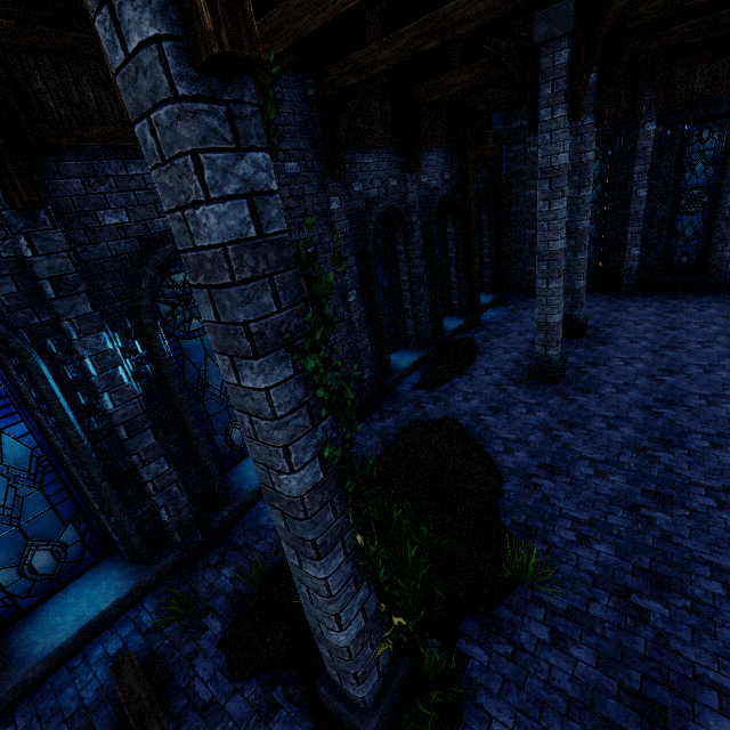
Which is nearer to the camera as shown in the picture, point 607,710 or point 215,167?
point 215,167

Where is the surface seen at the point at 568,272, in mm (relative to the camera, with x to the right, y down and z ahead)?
(5879, -2684, 10539)

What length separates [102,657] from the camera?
4738 millimetres

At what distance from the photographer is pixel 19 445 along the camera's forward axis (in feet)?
14.6

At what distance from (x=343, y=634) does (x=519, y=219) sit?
16.1 m

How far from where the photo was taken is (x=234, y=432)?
6.78 meters

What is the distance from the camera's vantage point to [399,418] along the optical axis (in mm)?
8727

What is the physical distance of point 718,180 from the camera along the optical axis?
11648mm

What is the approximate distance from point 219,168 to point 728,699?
5.95 meters

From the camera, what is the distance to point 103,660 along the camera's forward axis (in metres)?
4.70

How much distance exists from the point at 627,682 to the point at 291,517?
3.93m

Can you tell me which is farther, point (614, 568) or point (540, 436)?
point (540, 436)

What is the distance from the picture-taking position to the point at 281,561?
5.47m

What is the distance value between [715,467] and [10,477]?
9.99 meters

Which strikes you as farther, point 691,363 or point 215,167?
point 691,363

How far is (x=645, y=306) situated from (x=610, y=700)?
12.7 meters

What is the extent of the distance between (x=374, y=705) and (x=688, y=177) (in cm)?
1653

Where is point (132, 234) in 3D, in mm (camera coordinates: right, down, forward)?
(-3033, -1707, 4770)

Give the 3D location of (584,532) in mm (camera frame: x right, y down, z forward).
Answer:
(3121, 2375, 5188)

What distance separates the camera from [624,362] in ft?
30.6

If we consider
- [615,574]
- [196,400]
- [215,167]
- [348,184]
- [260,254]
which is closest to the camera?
[215,167]

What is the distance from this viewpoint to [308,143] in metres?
6.83

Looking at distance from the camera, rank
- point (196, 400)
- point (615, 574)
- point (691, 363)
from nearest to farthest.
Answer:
1. point (615, 574)
2. point (196, 400)
3. point (691, 363)
